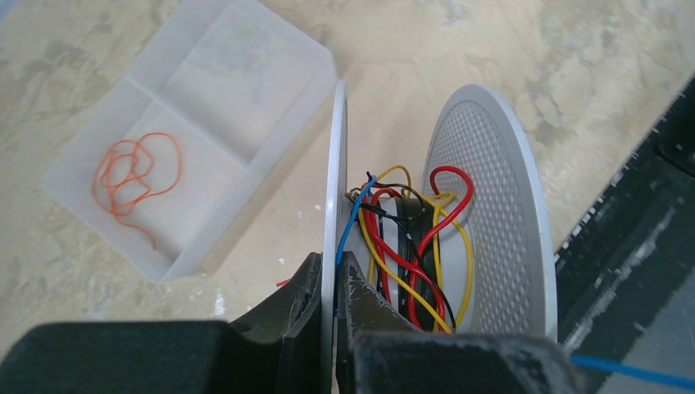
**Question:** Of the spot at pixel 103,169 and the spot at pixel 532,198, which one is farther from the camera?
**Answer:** spot at pixel 103,169

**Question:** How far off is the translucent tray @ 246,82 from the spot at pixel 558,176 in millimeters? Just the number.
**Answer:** 368

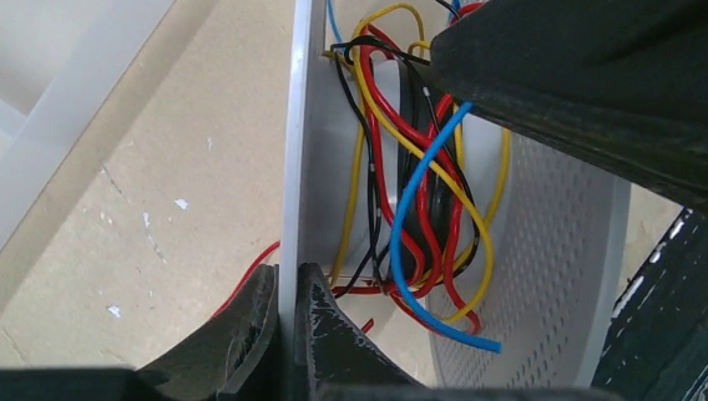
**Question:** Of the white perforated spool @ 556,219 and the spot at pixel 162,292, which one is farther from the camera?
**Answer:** spot at pixel 162,292

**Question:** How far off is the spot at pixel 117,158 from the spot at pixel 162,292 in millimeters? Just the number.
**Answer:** 79

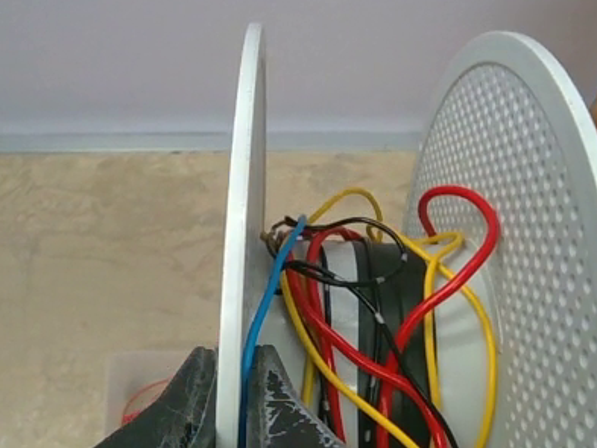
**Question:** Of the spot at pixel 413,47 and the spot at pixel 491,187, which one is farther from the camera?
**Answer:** spot at pixel 413,47

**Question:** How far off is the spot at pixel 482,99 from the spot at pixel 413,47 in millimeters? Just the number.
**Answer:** 451

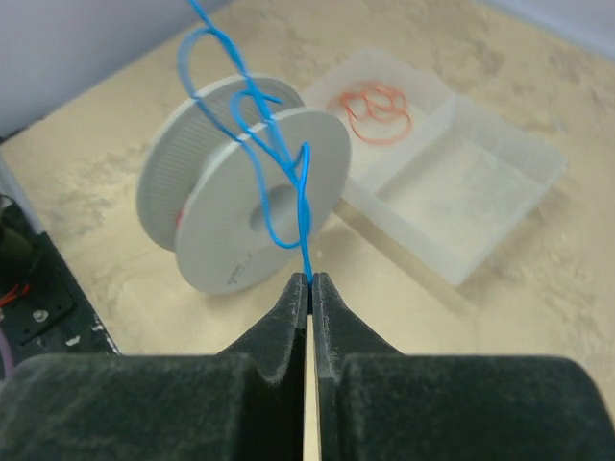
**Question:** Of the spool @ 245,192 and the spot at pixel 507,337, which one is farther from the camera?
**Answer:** spot at pixel 507,337

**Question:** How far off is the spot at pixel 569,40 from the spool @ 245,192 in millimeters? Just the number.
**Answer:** 544

